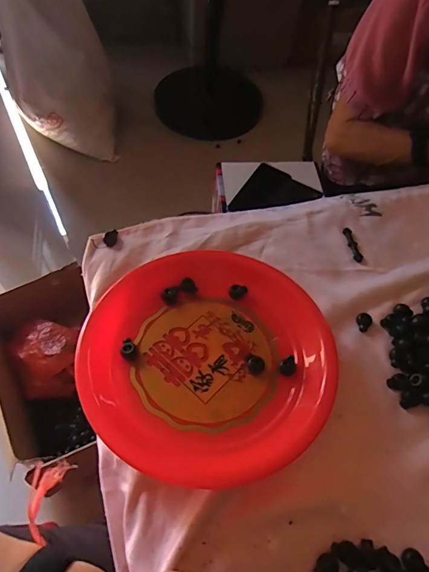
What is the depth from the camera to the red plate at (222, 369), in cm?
42.7
